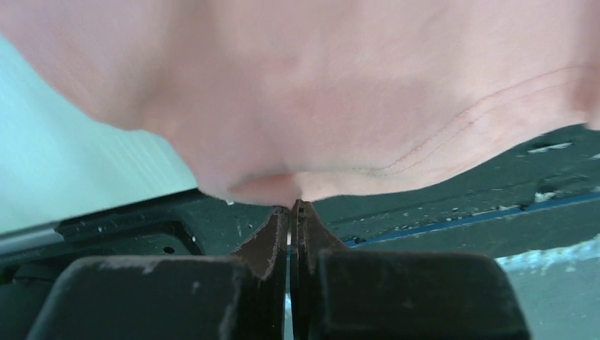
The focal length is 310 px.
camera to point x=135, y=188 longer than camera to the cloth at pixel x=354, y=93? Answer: yes
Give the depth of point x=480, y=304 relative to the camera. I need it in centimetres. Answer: 3.0 cm
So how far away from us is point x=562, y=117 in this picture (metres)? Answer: 0.134 m
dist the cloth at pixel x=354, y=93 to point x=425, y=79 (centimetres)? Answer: 2.9 cm
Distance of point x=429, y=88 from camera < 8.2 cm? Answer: no
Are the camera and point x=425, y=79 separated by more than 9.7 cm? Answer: yes
